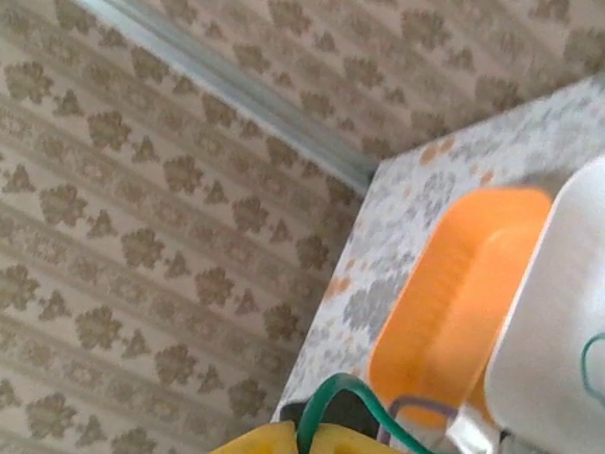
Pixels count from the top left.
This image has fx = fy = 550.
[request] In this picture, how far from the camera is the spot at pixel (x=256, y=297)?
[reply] 0.948 metres.
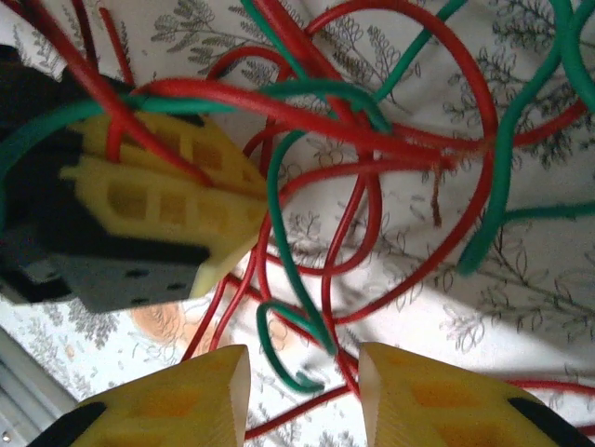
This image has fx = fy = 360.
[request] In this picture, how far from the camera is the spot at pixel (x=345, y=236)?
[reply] 0.124 metres.
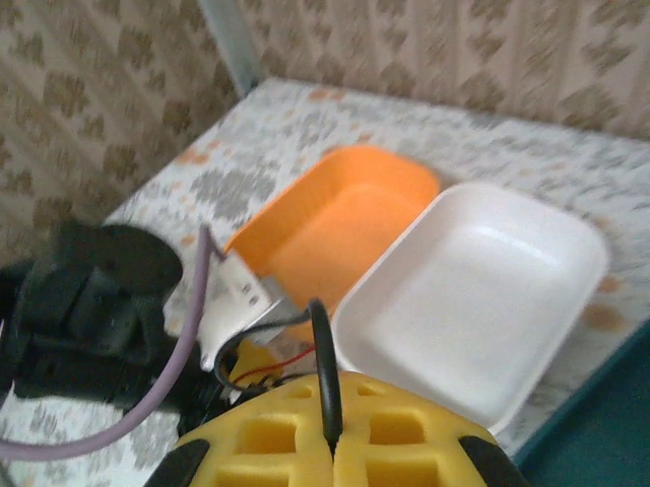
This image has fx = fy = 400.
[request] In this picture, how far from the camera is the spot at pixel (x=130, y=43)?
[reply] 0.657 metres.
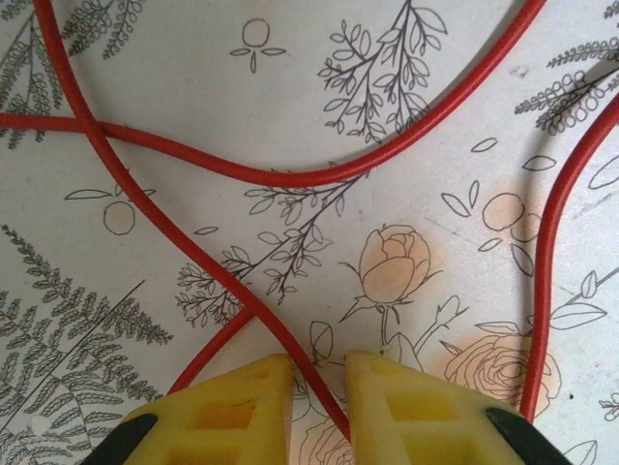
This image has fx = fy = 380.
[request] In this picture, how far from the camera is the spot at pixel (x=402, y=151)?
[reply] 0.080 metres.
